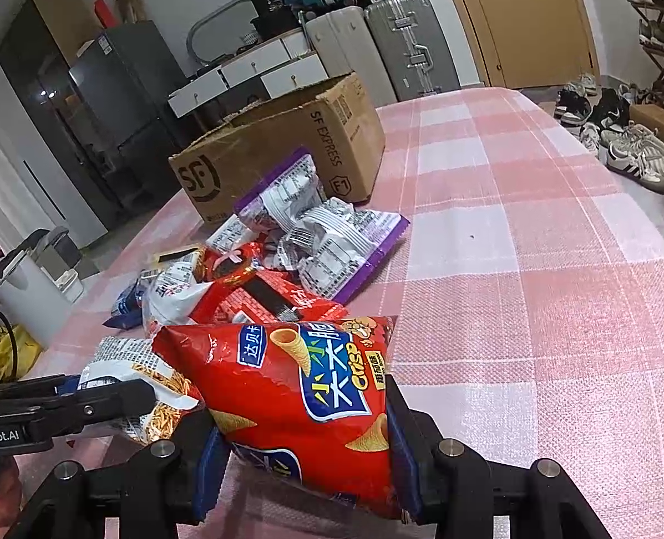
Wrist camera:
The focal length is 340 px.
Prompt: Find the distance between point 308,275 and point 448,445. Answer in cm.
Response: Close to 18.6 centimeters.

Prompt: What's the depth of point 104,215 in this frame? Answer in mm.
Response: The camera is 3011 millimeters from point 104,215.

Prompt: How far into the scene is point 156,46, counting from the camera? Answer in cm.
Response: Somewhere near 210.5 centimeters.

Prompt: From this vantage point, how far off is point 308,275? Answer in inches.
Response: The camera is 9.8 inches from point 308,275.

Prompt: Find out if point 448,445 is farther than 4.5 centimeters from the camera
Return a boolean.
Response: True

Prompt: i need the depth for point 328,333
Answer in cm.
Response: I'd say 10.6 centimeters.

